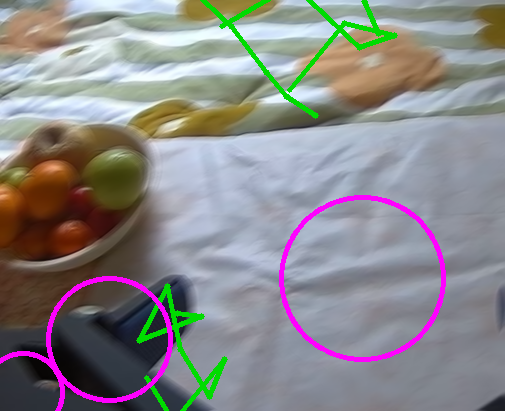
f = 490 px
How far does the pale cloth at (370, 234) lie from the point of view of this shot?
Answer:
42.0 centimeters.
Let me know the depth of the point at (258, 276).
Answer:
40.9 centimeters.
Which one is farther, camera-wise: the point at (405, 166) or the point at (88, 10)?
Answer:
The point at (88, 10).
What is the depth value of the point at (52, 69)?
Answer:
111.1 centimeters.
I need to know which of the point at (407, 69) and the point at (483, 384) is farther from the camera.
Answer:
The point at (407, 69).
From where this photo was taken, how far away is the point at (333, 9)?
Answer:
110.1 centimeters.
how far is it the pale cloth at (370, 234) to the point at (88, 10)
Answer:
113.7 centimeters.
